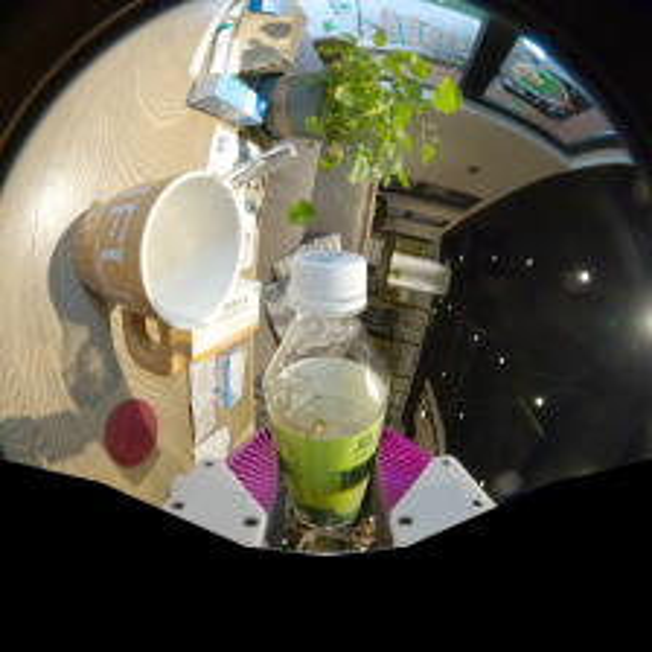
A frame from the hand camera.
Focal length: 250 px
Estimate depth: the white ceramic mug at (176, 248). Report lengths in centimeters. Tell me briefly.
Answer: The white ceramic mug at (176, 248) has a depth from the camera of 14.5 centimeters.
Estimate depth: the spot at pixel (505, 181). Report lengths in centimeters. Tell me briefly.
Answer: The spot at pixel (505, 181) has a depth from the camera of 188.7 centimeters.
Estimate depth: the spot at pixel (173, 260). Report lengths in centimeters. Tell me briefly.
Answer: The spot at pixel (173, 260) has a depth from the camera of 14.5 centimeters.
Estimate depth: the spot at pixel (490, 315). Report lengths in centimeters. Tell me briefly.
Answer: The spot at pixel (490, 315) has a depth from the camera of 312.9 centimeters.
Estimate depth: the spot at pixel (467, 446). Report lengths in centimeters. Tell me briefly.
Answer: The spot at pixel (467, 446) has a depth from the camera of 310.1 centimeters.
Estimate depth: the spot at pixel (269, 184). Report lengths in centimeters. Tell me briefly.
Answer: The spot at pixel (269, 184) has a depth from the camera of 80.5 centimeters.
